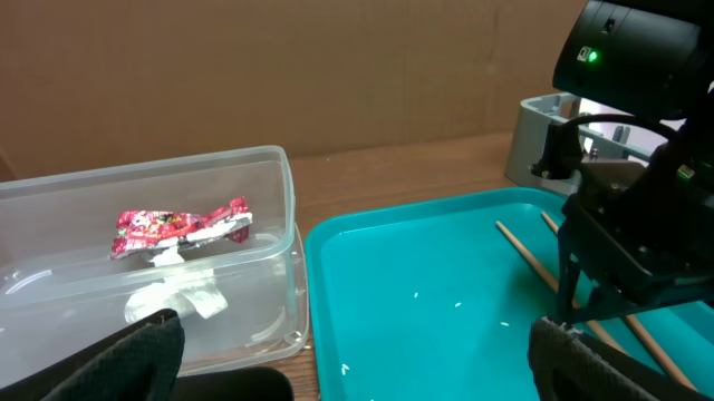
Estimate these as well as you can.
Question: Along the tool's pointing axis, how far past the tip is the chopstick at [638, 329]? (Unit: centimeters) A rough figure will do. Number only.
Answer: 13

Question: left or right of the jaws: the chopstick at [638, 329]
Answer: right

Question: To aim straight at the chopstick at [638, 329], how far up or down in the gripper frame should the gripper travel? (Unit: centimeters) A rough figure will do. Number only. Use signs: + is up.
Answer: -14

